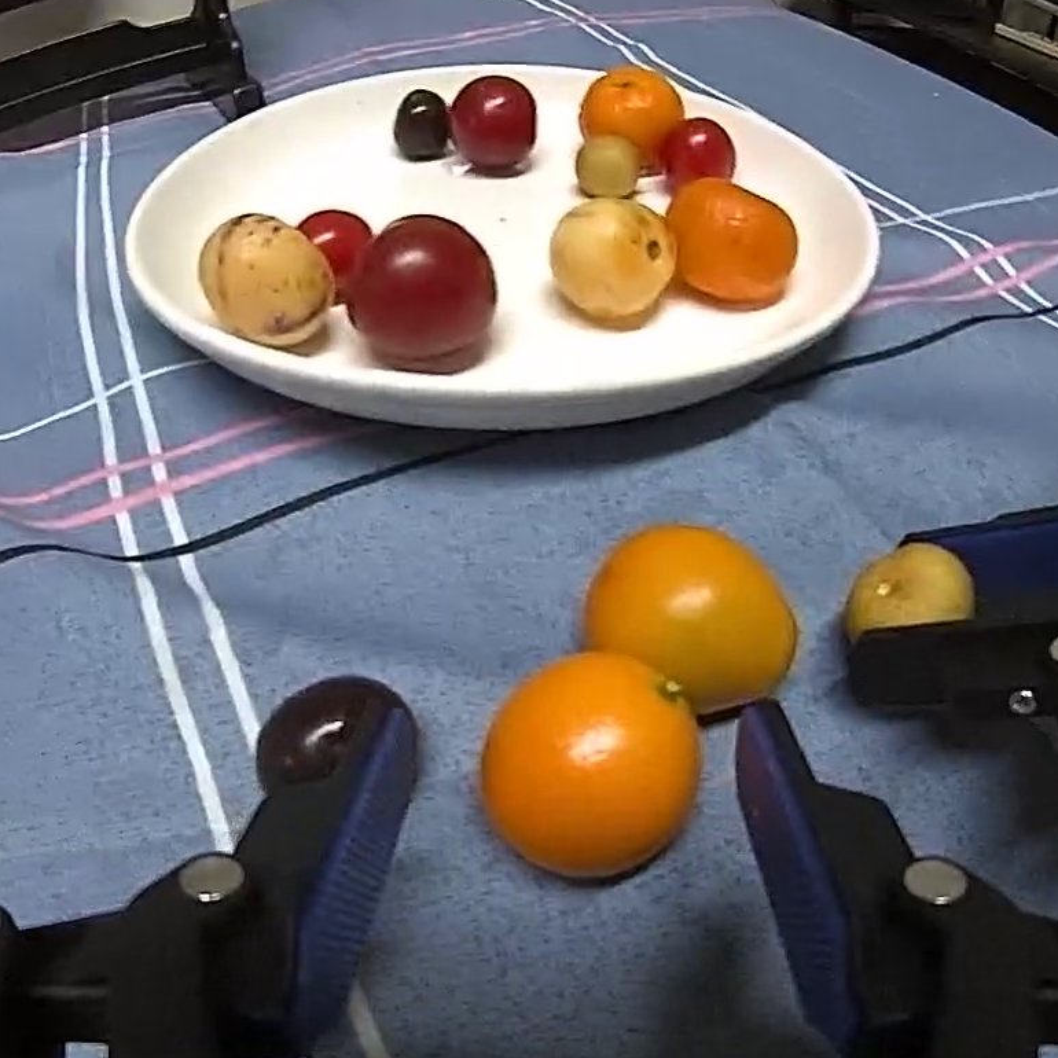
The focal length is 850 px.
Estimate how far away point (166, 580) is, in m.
0.183
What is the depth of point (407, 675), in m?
0.170
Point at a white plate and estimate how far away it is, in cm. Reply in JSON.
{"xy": [322, 147], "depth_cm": 32.7}
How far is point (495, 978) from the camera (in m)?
0.128
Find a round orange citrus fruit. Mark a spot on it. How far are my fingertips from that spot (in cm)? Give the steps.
Where the fingertips would meet: at (568, 722), depth: about 13.1 cm
Round orange citrus fruit: at (734, 235), depth: about 24.6 cm
Forward = object depth - fingertip depth = 24.6 - 13.1 = 11.5 cm
Right of the fingertips: about 5.0 cm
Down from the fingertips: about -11.6 cm
Straight-line distance = sqrt(forward^2 + right^2 + down^2) = sqrt(11.5^2 + 5.0^2 + (-11.6)^2) = 17.1 cm
